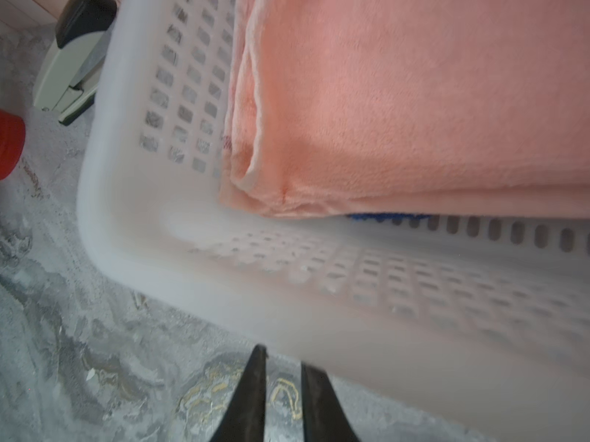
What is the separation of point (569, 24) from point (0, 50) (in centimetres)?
69.6

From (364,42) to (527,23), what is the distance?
68 mm

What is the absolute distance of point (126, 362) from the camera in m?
0.210

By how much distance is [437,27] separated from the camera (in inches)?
4.82

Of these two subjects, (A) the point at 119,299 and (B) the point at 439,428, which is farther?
(A) the point at 119,299

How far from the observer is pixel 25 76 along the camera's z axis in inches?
13.56

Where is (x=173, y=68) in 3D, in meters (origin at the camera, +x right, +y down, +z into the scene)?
(-0.059, -0.069, 0.116)

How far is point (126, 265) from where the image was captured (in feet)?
0.275

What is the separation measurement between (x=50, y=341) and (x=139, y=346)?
0.126 metres

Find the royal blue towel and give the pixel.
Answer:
[382,217]

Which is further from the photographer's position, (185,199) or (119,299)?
(119,299)

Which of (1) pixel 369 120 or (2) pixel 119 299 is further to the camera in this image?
(2) pixel 119 299

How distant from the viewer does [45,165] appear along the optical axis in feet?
0.965

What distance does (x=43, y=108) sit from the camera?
26.8 centimetres

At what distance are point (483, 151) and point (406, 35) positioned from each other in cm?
6.8

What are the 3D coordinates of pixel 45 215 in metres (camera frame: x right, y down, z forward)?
(-0.295, -0.006, 0.279)

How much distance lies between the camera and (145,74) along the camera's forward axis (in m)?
0.106

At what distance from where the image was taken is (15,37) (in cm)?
37.5
